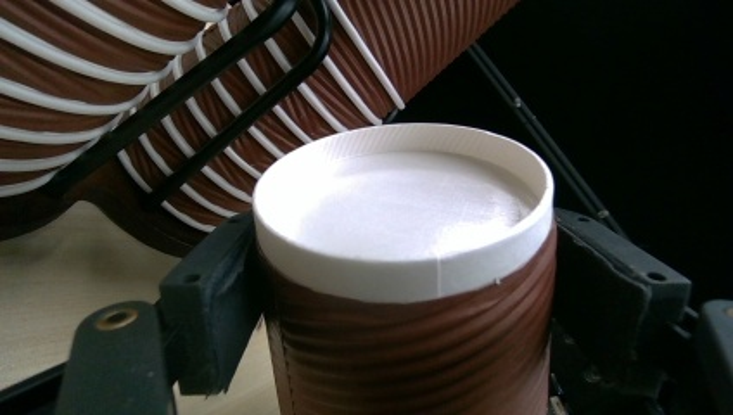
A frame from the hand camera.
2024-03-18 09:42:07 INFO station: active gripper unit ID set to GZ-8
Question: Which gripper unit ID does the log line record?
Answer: The log line records the gripper unit ID as GZ-8.

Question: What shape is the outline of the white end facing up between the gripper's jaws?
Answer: Round, like a circle

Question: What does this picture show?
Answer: A dark gripper holds a brown ribbed paper cup upside down, with its white base facing up, in front of more brown ribbed items with white bands and some black bars.

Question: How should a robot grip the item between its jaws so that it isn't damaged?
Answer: Squeeze its sides gently and evenly so that the thin wall doesn't get crushed.

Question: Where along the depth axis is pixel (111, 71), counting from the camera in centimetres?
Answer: 10.2

